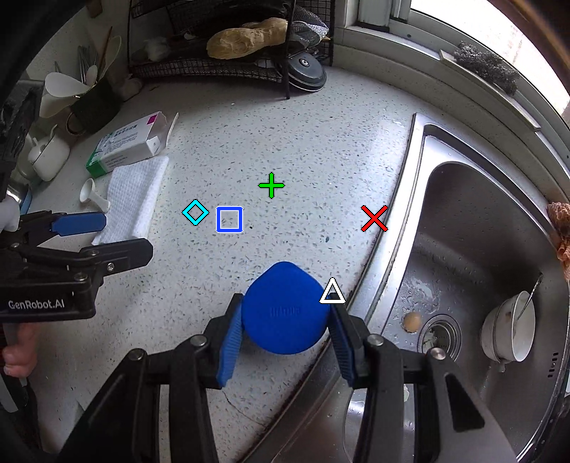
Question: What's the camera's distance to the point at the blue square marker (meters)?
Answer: Estimated at 0.157 m.

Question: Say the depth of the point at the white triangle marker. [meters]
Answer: Approximately 0.135 m.

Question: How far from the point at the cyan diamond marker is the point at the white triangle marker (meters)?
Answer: Looks like 0.118 m.

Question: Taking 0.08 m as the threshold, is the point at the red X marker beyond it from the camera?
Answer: Yes

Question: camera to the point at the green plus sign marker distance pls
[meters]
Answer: That's 0.168 m.

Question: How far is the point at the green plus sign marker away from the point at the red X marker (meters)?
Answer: I get 0.084 m.

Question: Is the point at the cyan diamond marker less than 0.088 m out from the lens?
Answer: No

